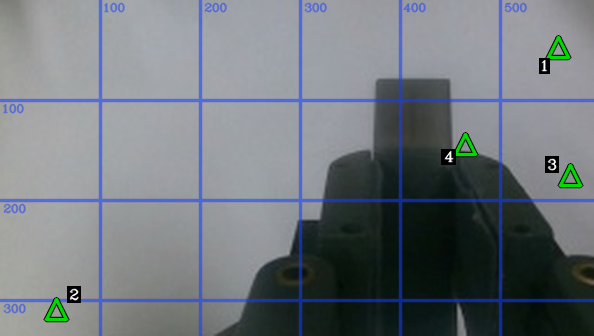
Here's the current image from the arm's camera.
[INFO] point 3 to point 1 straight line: 7.3 centimetres
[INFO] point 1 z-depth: 23.7 centimetres
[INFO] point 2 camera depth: 21.6 centimetres
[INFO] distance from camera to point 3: 20.4 centimetres
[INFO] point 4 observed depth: 22.0 centimetres
